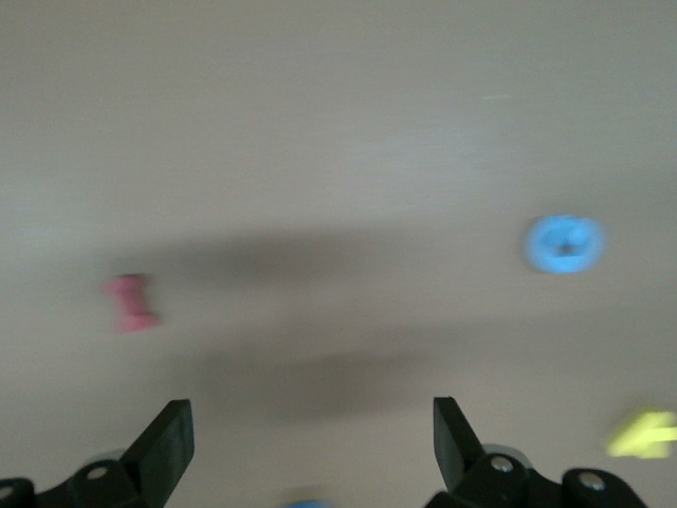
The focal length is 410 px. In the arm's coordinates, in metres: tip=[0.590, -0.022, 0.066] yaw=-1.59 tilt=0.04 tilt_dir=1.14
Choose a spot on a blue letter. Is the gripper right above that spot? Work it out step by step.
Blue letter: at (565, 245)
Where the gripper would land: (325, 347)
Gap right in the picture ~ 0.133 m
Gap up in the picture ~ 0.058 m
Picture right, in the arm's axes = (cos(yaw), sin(yaw)) = (cos(-1.59), sin(-1.59)) = (-0.019, -1.000)
Picture up, in the arm's axes = (-sin(yaw), cos(yaw)) = (1.000, -0.019)
Move = gap right * picture right + gap up * picture up = 0.133 * (-0.019, -1.000) + 0.058 * (1.000, -0.019) = (0.055, -0.134) m
New position = tip + move = (0.590, -0.022) + (0.055, -0.134) = (0.645, -0.156) m
Distance to move = sqrt(0.055**2 + (-0.134)**2) = 0.145 m
Lined up (within 0.02 m)? 0.145 >= 0.02, so no
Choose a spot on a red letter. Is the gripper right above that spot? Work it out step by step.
Red letter: at (129, 303)
Where the gripper would land: (325, 347)
Gap right in the picture ~ -0.111 m
Gap up in the picture ~ 0.028 m
Picture right, in the arm's axes = (cos(yaw), sin(yaw)) = (cos(-1.59), sin(-1.59)) = (-0.019, -1.000)
Picture up, in the arm's axes = (-sin(yaw), cos(yaw)) = (1.000, -0.019)
Move = gap right * picture right + gap up * picture up = -0.111 * (-0.019, -1.000) + 0.028 * (1.000, -0.019) = (0.030, 0.110) m
New position = tip + move = (0.590, -0.022) + (0.030, 0.110) = (0.620, 0.088) m
Distance to move = sqrt(0.030**2 + 0.110**2) = 0.114 m
Lined up (within 0.02 m)? 0.114 >= 0.02, so no
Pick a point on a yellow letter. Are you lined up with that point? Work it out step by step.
Yellow letter: at (645, 435)
Where the gripper would land: (325, 347)
Gap right in the picture ~ 0.183 m
Gap up in the picture ~ -0.052 m
Picture right, in the arm's axes = (cos(yaw), sin(yaw)) = (cos(-1.59), sin(-1.59)) = (-0.019, -1.000)
Picture up, in the arm's axes = (-sin(yaw), cos(yaw)) = (1.000, -0.019)
Move = gap right * picture right + gap up * picture up = 0.183 * (-0.019, -1.000) + (-0.052) * (1.000, -0.019) = (-0.055, -0.182) m
New position = tip + move = (0.590, -0.022) + (-0.055, -0.182) = (0.535, -0.204) m
Distance to move = sqrt((-0.055)**2 + (-0.182)**2) = 0.190 m
Lined up (within 0.02 m)? 0.190 >= 0.02, so no
